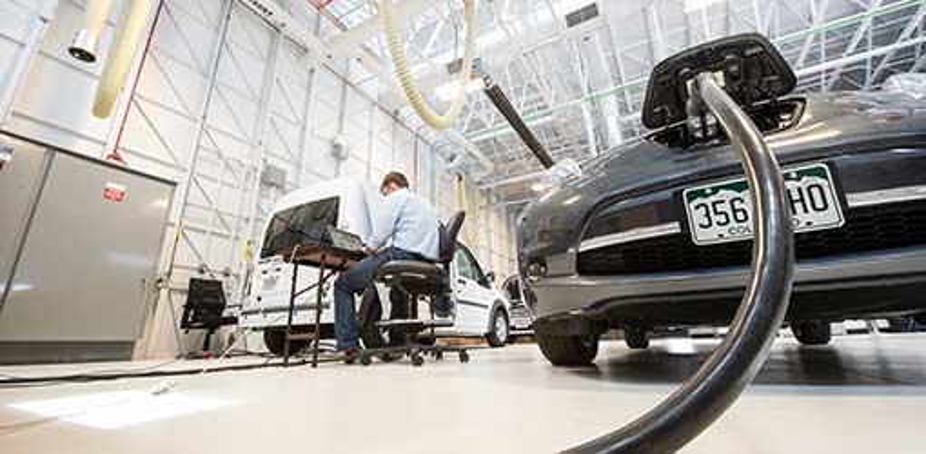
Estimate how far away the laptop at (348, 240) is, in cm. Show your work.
Edge pixels: (328, 234), (363, 246)
True size ≈ 23.2 cm
Apparent size = sqrt((363 - 328)^2 + (246 - 234)^2) = 37 px
Focal length ≈ 390 px
Distance = focal length * true size / apparent size = 390 * 23.2 / 37 = 244.5 cm
